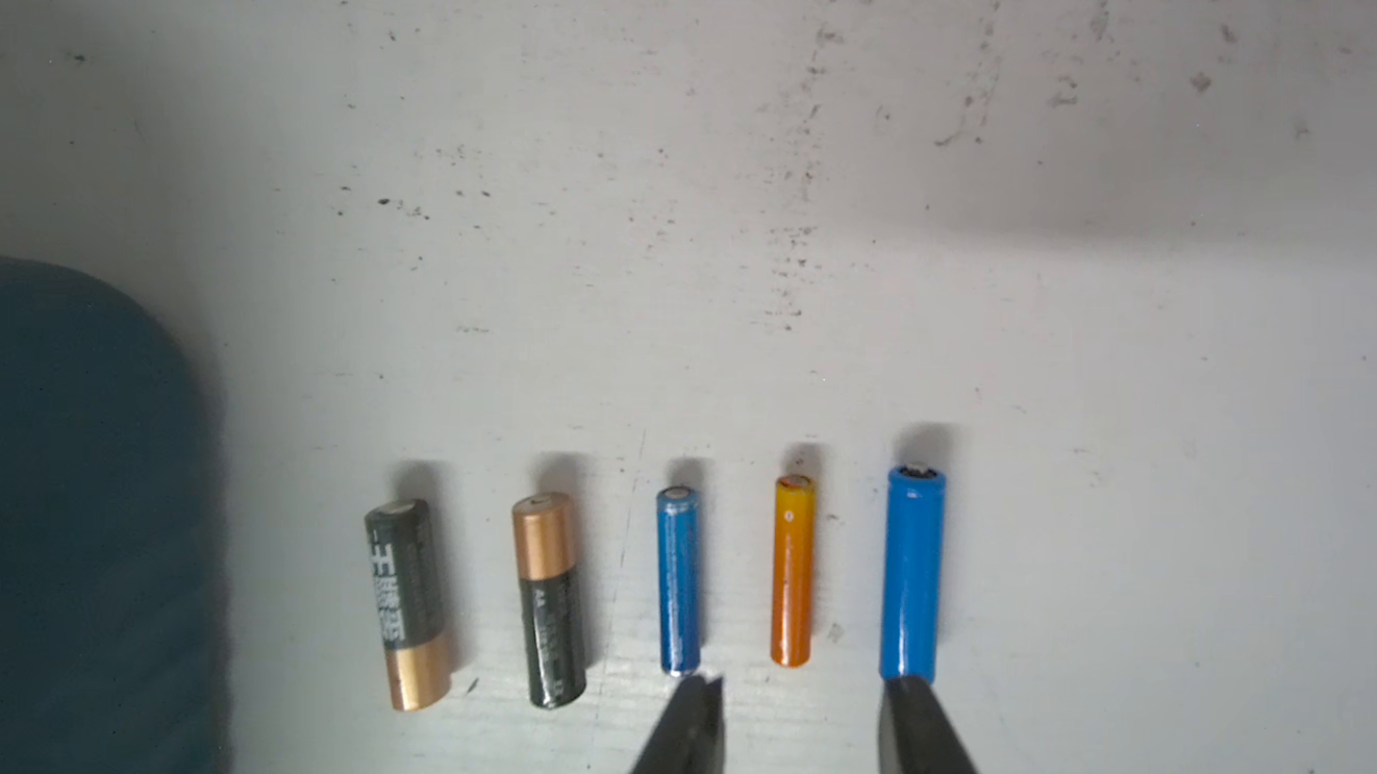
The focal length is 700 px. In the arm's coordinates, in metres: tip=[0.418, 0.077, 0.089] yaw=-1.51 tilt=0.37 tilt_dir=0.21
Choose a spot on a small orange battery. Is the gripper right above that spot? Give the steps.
Small orange battery: at (794, 491)
Spot straight below the gripper: (806, 508)
Error right in the picture ≈ -0.003 m
Error up in the picture ≈ 0.004 m
Picture right, in the arm's axes = (cos(yaw), sin(yaw)) = (cos(-1.51), sin(-1.51)) = (0.061, -0.998)
Picture up, in the arm's axes = (-sin(yaw), cos(yaw)) = (0.998, 0.061)
Move = error right × picture right + error up × picture up = -0.003 × (0.061, -0.998) + 0.004 × (0.998, 0.061) = (0.004, 0.003) m
New position = tip + move = (0.418, 0.077) + (0.004, 0.003) = (0.422, 0.080) m
Distance to move = √(0.004² + 0.003²) = 0.005 m
Lined up (within 0.02 m)? 0.005 < 0.02, so yes
